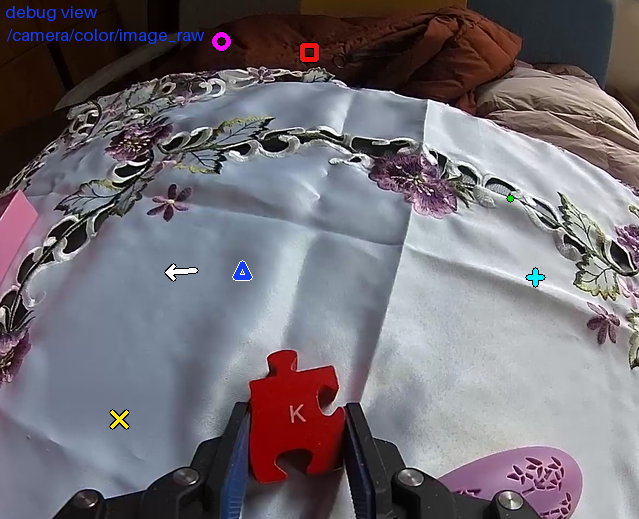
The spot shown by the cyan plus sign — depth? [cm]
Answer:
16.2 cm
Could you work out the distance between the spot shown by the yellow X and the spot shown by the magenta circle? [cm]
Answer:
69.6 cm
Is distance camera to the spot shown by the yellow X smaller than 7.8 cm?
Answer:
no
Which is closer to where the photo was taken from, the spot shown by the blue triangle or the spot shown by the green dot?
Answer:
the spot shown by the blue triangle
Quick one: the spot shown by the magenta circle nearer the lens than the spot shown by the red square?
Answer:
no
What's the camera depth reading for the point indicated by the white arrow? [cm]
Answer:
15.6 cm
